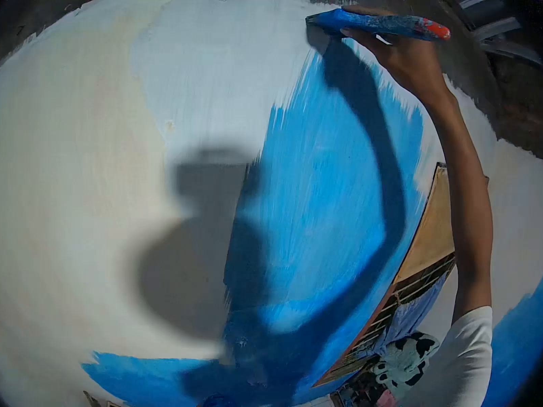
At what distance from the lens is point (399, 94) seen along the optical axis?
305mm

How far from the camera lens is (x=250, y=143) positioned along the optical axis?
0.896 feet

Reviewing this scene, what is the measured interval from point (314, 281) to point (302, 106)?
351 millimetres

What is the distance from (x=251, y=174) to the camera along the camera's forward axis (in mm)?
291

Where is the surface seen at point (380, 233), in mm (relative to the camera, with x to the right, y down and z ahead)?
(256, 69, 437)

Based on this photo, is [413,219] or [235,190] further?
[413,219]

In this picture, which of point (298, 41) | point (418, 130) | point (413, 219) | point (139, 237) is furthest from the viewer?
point (413, 219)

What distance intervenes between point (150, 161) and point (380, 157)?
0.382 meters

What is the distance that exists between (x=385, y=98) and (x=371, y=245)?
0.321m

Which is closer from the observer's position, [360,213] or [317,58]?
[317,58]

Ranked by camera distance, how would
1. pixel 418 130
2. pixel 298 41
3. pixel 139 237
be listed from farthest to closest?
pixel 418 130, pixel 139 237, pixel 298 41

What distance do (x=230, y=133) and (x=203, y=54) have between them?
117 millimetres

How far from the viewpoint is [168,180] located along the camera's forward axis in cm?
25.8

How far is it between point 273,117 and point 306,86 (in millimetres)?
70

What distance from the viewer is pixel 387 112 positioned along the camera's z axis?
0.315 m

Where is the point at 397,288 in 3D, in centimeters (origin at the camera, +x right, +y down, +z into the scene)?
(47.0, 30.8, 62.1)

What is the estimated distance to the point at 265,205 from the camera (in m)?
0.318

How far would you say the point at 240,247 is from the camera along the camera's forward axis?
336 mm

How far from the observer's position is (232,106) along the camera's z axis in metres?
0.245

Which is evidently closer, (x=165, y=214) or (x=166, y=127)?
(x=166, y=127)

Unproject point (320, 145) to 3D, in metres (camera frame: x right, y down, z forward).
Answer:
(0.076, -0.088, 0.305)

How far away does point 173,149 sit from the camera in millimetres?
243

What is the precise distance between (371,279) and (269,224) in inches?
15.48
